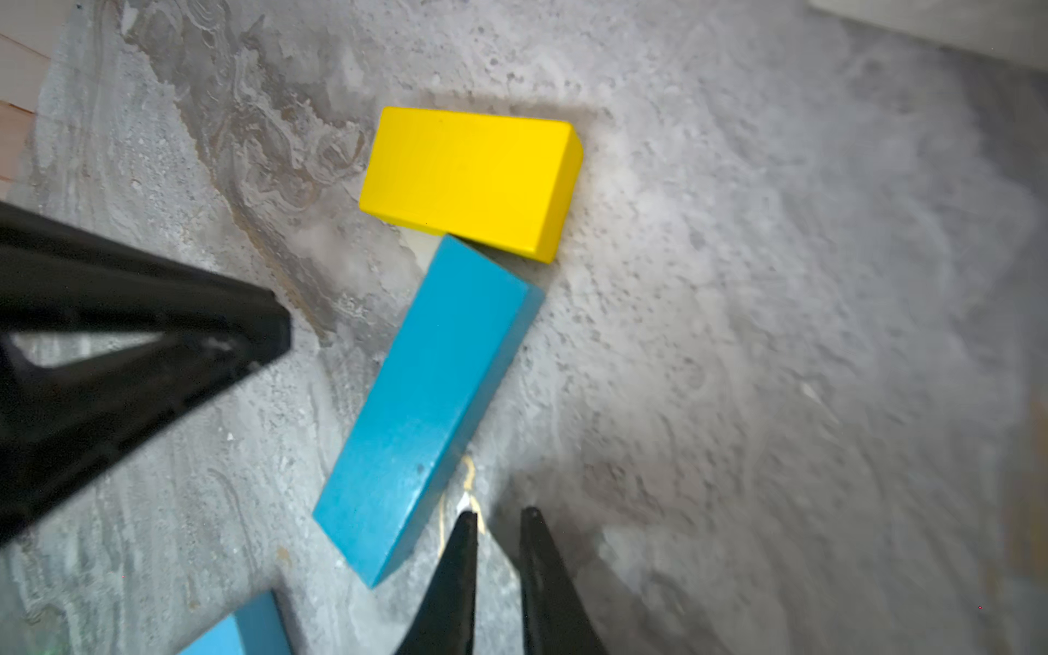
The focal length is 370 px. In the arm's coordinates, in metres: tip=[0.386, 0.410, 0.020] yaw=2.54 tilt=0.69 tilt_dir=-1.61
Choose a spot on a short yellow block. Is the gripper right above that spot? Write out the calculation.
Short yellow block: at (475, 176)
Where the gripper would land: (512, 525)
Offset right in the picture: about -0.002 m
Offset up in the picture: about 0.085 m
Picture right, in the arm's axes = (cos(yaw), sin(yaw)) = (cos(2.54), sin(2.54)) = (-0.824, 0.566)
Picture up, in the arm's axes = (-sin(yaw), cos(yaw)) = (-0.566, -0.824)
Move = offset right * picture right + offset up * picture up = -0.002 * (-0.824, 0.566) + 0.085 * (-0.566, -0.824) = (-0.046, -0.071) m
Goal = tip + move = (0.386, 0.410) + (-0.046, -0.071) = (0.340, 0.339) m
Distance to move = sqrt((-0.046)^2 + (-0.071)^2) = 0.085 m
Lined up (within 0.02 m)? 0.085 >= 0.02, so no
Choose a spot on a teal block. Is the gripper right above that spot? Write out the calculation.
Teal block: at (475, 308)
Where the gripper would land: (512, 525)
Offset right in the picture: about -0.002 m
Offset up in the picture: about 0.053 m
Picture right, in the arm's axes = (cos(yaw), sin(yaw)) = (cos(2.54), sin(2.54)) = (-0.824, 0.566)
Picture up, in the arm's axes = (-sin(yaw), cos(yaw)) = (-0.566, -0.824)
Move = offset right * picture right + offset up * picture up = -0.002 * (-0.824, 0.566) + 0.053 * (-0.566, -0.824) = (-0.028, -0.045) m
Goal = tip + move = (0.386, 0.410) + (-0.028, -0.045) = (0.358, 0.365) m
Distance to move = sqrt((-0.028)^2 + (-0.045)^2) = 0.053 m
Lined up (within 0.02 m)? 0.053 >= 0.02, so no
